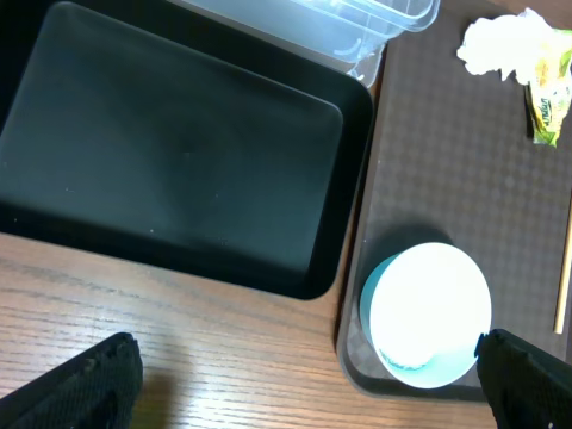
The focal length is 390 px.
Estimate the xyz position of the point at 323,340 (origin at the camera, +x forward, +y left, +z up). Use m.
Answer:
(0.336, -0.033, -0.110)

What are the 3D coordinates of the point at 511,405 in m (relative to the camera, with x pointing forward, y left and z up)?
(0.075, -0.046, -0.039)

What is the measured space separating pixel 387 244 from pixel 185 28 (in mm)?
252

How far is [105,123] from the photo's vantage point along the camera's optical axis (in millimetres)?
302

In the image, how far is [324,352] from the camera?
335 mm

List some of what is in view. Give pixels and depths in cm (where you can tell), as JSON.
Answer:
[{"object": "black tray", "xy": [161, 155], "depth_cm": 31.1}, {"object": "mint-green bowl", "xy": [426, 312], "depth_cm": 34.9}, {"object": "clear tub", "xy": [328, 18]}, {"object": "white tissue", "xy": [495, 44], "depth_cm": 38.2}, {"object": "brown serving tray", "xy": [460, 179], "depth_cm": 38.7}]

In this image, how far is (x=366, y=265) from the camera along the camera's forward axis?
0.351 meters

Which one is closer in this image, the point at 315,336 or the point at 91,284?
the point at 91,284

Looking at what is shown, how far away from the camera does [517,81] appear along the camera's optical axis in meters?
0.415

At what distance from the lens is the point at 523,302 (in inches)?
15.68

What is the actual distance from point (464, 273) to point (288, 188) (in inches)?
6.80

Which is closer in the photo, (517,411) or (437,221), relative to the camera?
(517,411)

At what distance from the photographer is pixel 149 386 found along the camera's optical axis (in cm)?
29.7

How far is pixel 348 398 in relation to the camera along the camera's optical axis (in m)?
0.339

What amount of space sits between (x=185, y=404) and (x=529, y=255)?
372 mm

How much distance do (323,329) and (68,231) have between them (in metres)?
0.216

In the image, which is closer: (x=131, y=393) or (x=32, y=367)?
(x=131, y=393)

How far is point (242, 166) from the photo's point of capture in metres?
0.328
